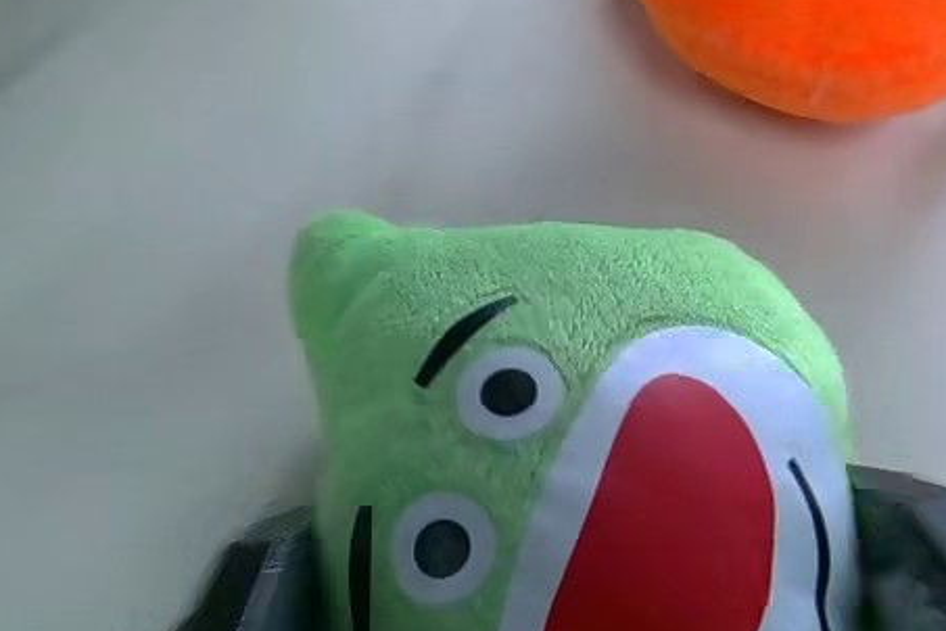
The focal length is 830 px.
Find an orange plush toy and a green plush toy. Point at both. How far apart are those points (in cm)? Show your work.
Orange plush toy: at (834, 30), depth ≈ 13.5 cm
Green plush toy: at (587, 523), depth ≈ 7.4 cm
Difference in the image plane ≈ 8.9 cm
Depth difference = 13.5 - 7.4 = 6.1 cm
Distance = sqrt(difference in the image plane^2 + depth difference^2) = sqrt(8.9^2 + 6.1^2) = 10.8 cm
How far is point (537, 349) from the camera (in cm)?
8.1
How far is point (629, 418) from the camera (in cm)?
7.7
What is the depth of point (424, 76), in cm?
14.7
